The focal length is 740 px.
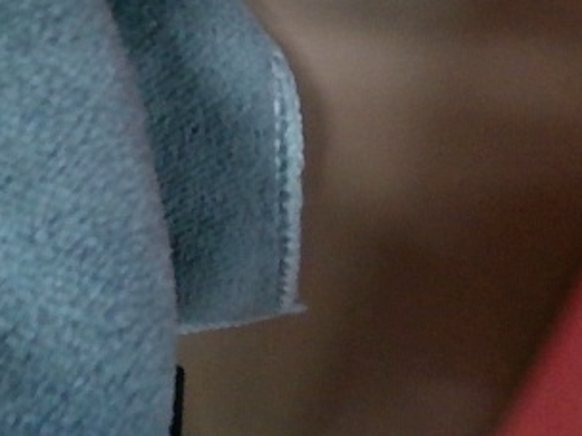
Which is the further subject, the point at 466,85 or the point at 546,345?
the point at 546,345

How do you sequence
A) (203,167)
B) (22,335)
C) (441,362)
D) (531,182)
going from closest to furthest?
(22,335) → (203,167) → (531,182) → (441,362)

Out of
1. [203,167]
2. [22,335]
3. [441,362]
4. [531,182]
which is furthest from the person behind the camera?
[441,362]

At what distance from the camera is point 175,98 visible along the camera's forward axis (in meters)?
0.151

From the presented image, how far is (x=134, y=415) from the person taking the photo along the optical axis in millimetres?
109

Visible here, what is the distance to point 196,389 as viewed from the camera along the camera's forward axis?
204 mm

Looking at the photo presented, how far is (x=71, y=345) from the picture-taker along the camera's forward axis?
0.106 m

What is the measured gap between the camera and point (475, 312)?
0.200 m

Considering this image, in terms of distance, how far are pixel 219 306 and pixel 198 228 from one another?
0.023 meters

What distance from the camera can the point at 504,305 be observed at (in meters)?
0.200

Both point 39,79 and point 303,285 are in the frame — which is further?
point 303,285

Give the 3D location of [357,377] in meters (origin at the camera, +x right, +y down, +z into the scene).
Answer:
(0.017, 0.042, 0.208)

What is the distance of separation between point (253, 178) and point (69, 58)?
5.4cm

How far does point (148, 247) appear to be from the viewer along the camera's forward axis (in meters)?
0.120

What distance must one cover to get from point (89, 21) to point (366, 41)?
5.9 centimetres

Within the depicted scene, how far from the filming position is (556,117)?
0.172 m

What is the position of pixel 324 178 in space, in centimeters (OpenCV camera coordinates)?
(0.7, -0.9, 17.3)

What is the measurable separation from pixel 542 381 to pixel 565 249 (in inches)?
1.57

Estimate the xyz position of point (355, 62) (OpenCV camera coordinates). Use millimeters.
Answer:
(13, -33, 158)

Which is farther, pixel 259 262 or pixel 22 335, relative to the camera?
pixel 259 262

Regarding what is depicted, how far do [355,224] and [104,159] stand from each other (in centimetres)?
7.7

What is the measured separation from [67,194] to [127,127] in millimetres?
17

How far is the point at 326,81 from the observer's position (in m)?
0.159
